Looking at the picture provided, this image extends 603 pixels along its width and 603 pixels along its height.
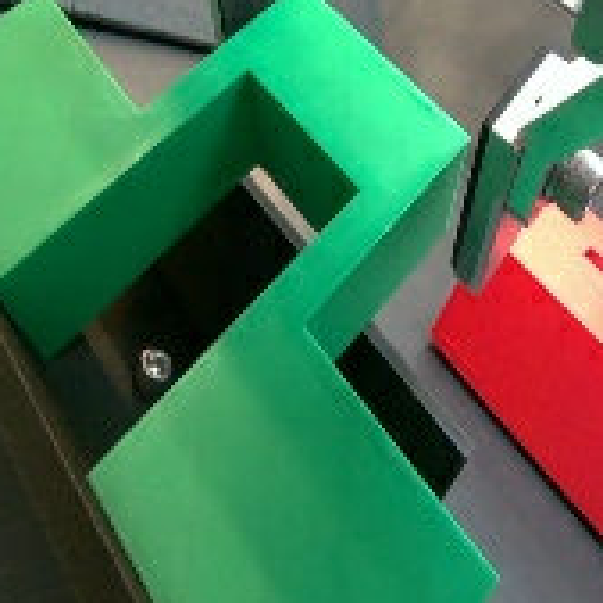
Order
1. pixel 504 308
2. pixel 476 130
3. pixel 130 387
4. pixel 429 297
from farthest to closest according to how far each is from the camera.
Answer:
pixel 476 130 > pixel 429 297 > pixel 504 308 > pixel 130 387

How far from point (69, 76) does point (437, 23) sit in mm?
489

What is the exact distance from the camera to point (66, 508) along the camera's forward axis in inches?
3.62

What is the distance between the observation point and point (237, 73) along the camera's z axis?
143 mm

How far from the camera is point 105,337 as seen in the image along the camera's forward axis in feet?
0.533

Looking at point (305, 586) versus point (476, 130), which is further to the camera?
point (476, 130)

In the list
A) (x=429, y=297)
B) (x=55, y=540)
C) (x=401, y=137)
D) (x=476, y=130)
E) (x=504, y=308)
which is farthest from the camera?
(x=476, y=130)

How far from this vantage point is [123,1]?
0.322 metres

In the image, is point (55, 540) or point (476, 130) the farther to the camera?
point (476, 130)

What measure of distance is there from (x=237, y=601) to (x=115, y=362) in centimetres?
8.0

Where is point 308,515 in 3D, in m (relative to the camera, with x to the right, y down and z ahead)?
(0.001, 0.028, 0.100)

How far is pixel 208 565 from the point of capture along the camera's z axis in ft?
0.319

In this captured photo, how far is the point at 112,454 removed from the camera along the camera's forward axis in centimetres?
10.8

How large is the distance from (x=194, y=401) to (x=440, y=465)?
66 mm

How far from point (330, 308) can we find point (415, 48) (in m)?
0.499

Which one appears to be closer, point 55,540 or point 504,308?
point 55,540

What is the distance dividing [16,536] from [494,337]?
0.197 meters

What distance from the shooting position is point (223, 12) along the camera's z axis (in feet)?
0.489

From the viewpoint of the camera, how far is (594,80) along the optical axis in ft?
0.286

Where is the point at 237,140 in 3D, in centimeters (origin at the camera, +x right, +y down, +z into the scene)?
(-1.8, -3.3, 15.3)

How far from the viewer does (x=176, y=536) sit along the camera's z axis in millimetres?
100

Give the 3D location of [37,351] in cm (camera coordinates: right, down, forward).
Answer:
(-6.3, 0.9, 13.5)

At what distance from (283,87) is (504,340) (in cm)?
15.4
